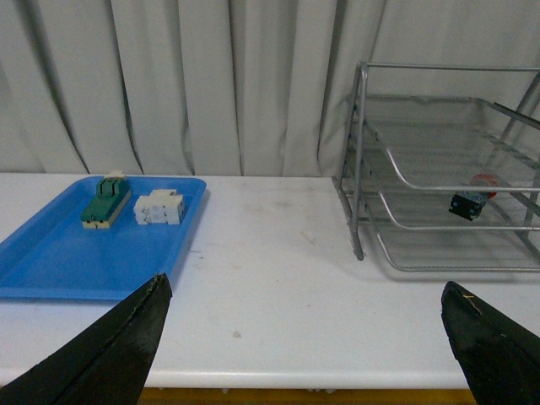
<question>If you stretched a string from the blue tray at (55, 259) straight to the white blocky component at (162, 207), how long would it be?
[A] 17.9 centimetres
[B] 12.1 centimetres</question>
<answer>A</answer>
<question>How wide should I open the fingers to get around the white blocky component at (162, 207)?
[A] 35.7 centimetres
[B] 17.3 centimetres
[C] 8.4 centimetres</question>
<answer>C</answer>
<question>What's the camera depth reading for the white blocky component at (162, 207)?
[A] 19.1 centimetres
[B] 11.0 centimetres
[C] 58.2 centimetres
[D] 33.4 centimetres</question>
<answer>C</answer>
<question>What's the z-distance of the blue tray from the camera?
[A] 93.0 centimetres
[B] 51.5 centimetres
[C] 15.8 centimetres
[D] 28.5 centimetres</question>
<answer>B</answer>
